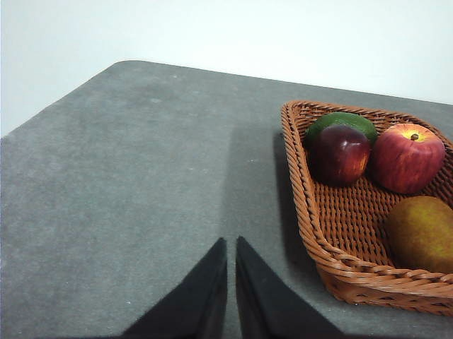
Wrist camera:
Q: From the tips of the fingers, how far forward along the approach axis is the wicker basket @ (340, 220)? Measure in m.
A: 0.167 m
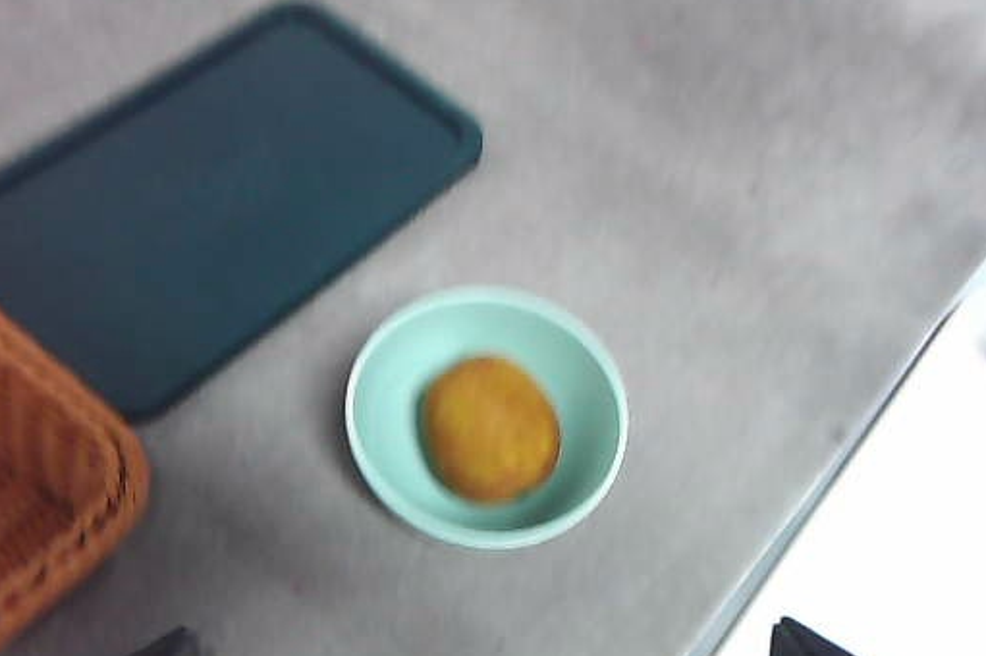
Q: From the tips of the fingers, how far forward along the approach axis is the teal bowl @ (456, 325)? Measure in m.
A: 0.301 m
